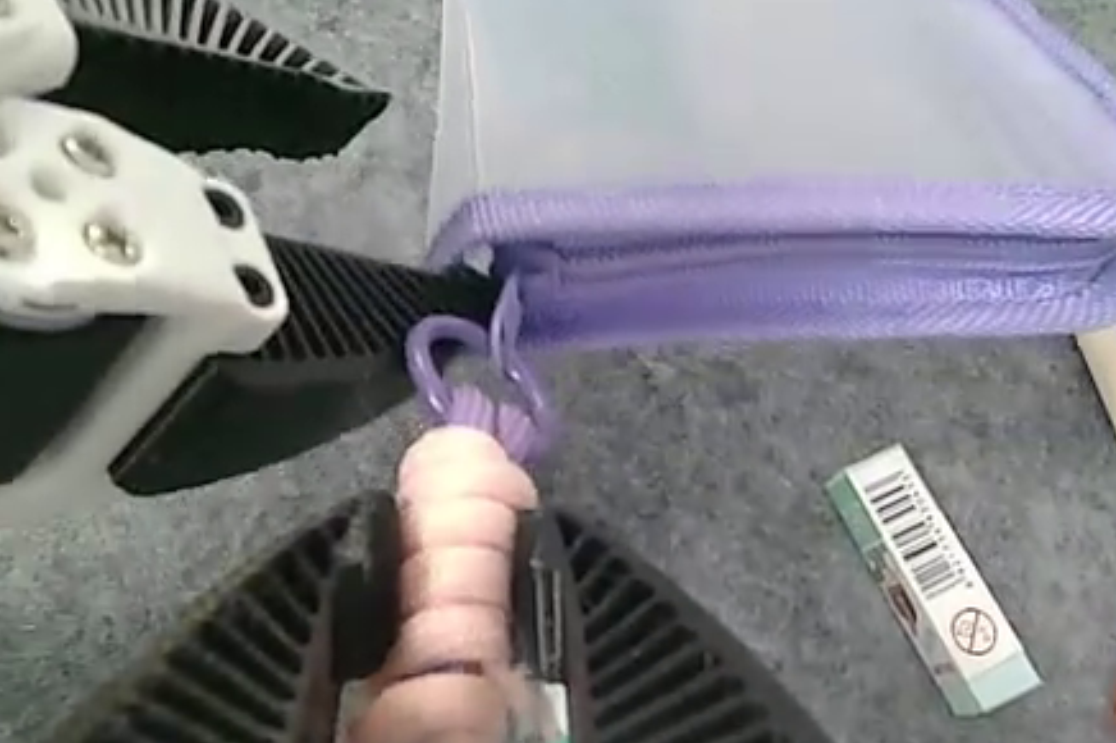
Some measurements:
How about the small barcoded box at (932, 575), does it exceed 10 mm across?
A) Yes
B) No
A
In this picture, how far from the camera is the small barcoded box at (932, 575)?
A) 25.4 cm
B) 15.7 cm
A
